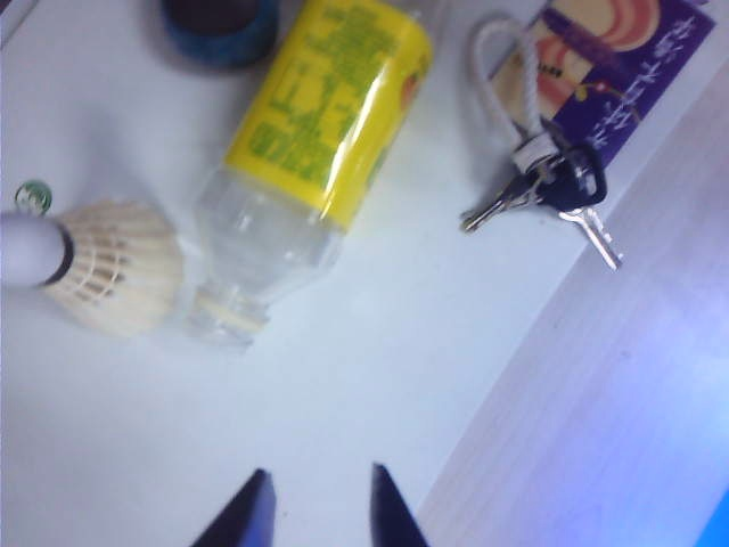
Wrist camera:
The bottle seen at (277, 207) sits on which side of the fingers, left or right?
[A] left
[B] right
A
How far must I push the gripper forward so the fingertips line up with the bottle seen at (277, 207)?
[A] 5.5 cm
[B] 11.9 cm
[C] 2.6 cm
B
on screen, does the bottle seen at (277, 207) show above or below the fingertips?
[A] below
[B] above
B
